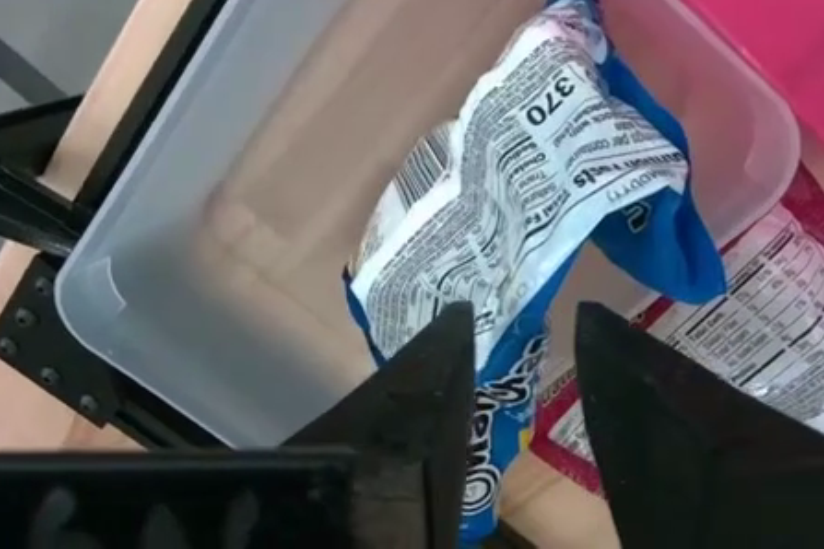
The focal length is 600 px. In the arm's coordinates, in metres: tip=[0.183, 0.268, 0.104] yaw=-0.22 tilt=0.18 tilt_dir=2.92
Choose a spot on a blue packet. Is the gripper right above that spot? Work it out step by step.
Blue packet: pixel (520, 179)
Where the gripper would land: (532, 296)
Offset right in the picture ≈ -0.004 m
Offset up in the picture ≈ 0.020 m
Picture right, in the arm's axes = (cos(yaw), sin(yaw)) = (cos(-0.22), sin(-0.22)) = (0.976, -0.218)
Picture up, in the arm's axes = (-sin(yaw), cos(yaw)) = (0.218, 0.976)
Move = offset right · picture right + offset up · picture up = -0.004 · (0.976, -0.218) + 0.020 · (0.218, 0.976) = (0.000, 0.020) m
New position = tip + move = (0.183, 0.268) + (0.000, 0.020) = (0.183, 0.288) m
Length of the move = √(0.000² + 0.020²) = 0.02000 m
Lined up (within 0.02 m)? 0.02000 ≥ 0.02, so no
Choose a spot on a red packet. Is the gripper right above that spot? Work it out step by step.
Red packet: pixel (817, 345)
Where the gripper would land: (532, 296)
Offset right in the picture ≈ 0.080 m
Offset up in the picture ≈ -0.038 m
Picture right, in the arm's axes = (cos(yaw), sin(yaw)) = (cos(-0.22), sin(-0.22)) = (0.976, -0.218)
Picture up, in the arm's axes = (-sin(yaw), cos(yaw)) = (0.218, 0.976)
Move = offset right · picture right + offset up · picture up = 0.080 · (0.976, -0.218) + (-0.038) · (0.218, 0.976) = (0.070, -0.055) m
New position = tip + move = (0.183, 0.268) + (0.070, -0.055) = (0.253, 0.213) m
Length of the move = √(0.070² + (-0.055)²) = 0.089 m
Lined up (within 0.02 m)? 0.089 ≥ 0.02, so no
